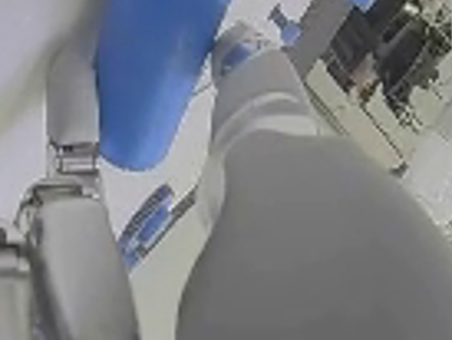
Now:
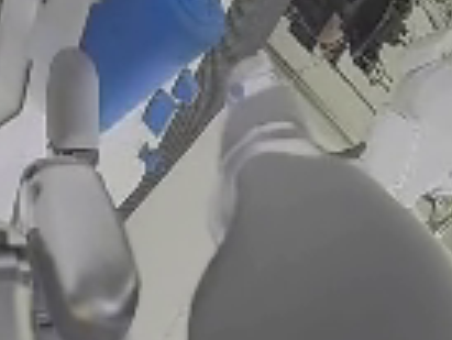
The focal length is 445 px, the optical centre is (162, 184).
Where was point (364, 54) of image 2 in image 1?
[395, 95]
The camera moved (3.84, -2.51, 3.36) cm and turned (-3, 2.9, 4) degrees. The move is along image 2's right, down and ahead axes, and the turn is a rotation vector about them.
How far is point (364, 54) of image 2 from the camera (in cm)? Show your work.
Match in image 1: (395, 95)
Lens distortion: too large to triangulate
Depth ≈ 175.9 cm
